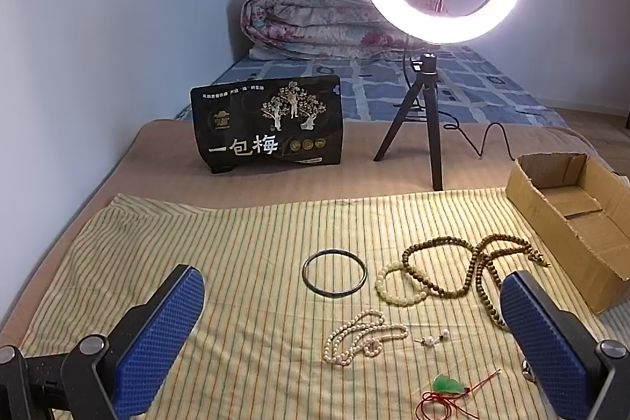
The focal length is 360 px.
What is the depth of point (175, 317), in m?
0.09
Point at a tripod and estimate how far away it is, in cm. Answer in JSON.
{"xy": [426, 81], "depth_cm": 50.9}
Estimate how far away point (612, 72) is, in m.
1.71
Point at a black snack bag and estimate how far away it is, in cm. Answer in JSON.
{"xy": [283, 118], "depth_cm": 54.2}
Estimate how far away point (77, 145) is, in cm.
45.1
